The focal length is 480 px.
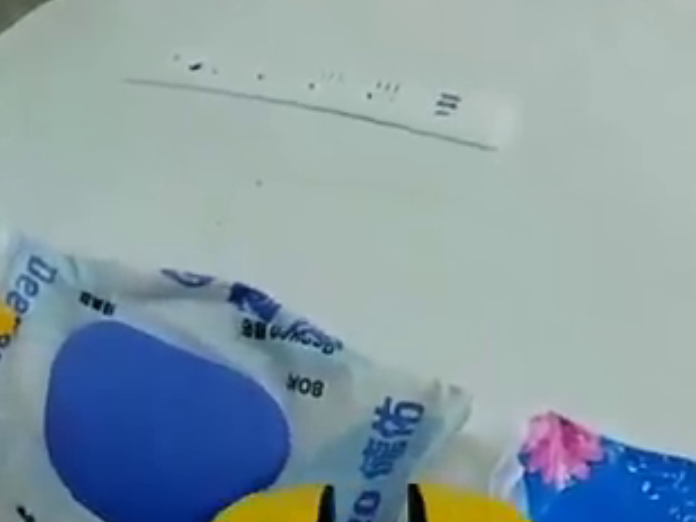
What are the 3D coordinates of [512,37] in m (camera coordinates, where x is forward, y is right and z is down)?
(0.348, 0.135, -0.187)

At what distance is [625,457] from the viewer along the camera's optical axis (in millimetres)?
142

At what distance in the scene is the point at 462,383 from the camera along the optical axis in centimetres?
17.2

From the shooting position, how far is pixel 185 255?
221 mm

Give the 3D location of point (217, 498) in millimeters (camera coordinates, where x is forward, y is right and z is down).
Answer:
(137, -43, 77)

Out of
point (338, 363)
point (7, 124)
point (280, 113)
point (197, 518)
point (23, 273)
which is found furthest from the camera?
point (7, 124)

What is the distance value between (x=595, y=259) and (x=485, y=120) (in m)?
0.114

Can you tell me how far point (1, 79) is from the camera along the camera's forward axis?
0.406m

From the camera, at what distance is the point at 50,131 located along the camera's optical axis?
311 mm

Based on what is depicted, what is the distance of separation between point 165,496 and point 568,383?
154mm

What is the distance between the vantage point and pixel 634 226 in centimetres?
21.5

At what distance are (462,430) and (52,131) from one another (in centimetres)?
35.1

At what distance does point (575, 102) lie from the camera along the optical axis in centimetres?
28.4

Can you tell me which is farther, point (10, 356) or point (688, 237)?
point (688, 237)

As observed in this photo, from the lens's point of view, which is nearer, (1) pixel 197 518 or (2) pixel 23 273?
(1) pixel 197 518

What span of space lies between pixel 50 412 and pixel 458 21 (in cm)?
40.3

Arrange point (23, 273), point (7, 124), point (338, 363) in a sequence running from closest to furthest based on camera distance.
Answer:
1. point (338, 363)
2. point (23, 273)
3. point (7, 124)

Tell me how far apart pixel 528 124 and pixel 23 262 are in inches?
11.41

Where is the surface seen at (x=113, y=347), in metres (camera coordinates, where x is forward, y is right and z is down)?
(0.176, -0.096, 0.035)

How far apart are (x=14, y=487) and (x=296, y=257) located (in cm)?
16.7

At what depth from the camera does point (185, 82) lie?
32.7 centimetres

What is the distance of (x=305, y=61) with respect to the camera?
330 mm

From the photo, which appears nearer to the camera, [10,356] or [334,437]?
[334,437]
